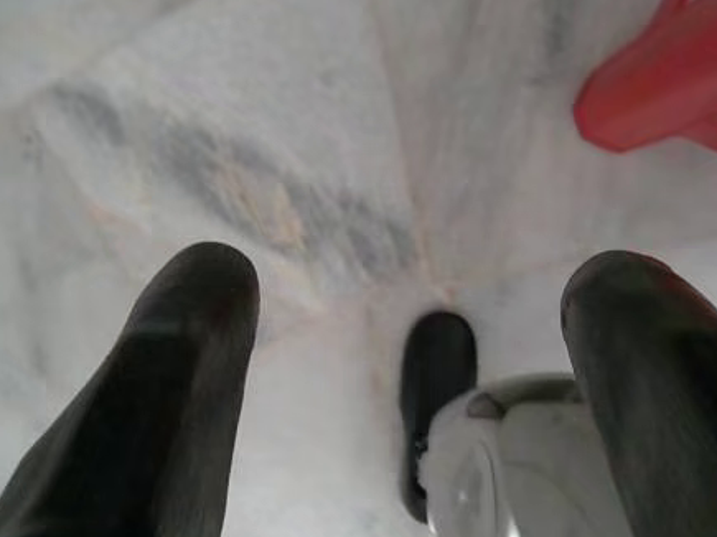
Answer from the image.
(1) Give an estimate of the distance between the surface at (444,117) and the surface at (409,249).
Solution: ~5 inches
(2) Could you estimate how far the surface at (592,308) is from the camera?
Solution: 4 inches from the camera.
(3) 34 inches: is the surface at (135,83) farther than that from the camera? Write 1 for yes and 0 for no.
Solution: 0
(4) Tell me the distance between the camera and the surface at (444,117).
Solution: Roughly 25 inches from the viewpoint.
